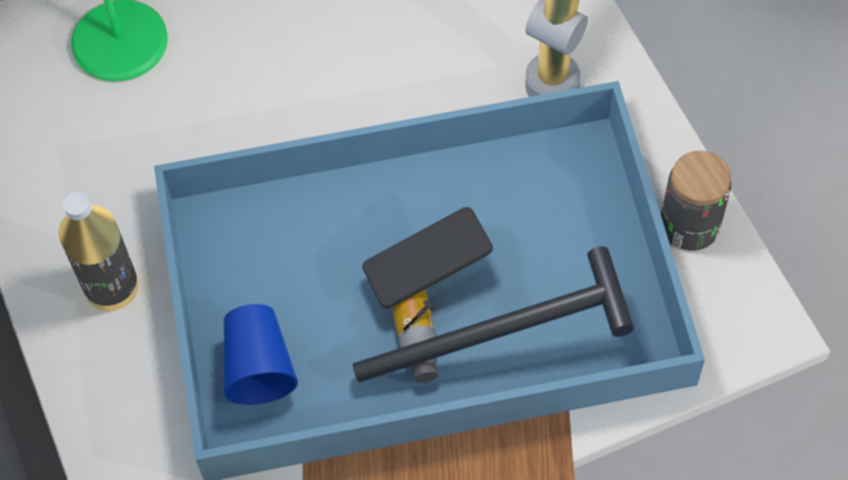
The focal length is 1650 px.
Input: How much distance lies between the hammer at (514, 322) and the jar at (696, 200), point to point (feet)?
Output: 0.9
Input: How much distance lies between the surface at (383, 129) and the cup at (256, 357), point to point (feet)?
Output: 1.2
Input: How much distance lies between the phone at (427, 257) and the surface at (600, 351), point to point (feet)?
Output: 0.8
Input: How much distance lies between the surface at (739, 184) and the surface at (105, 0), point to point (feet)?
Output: 4.8
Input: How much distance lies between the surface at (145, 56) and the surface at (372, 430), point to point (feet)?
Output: 2.1
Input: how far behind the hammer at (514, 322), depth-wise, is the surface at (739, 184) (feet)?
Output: 4.1
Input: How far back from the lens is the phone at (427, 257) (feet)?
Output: 6.6
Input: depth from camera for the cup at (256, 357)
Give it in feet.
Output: 6.3
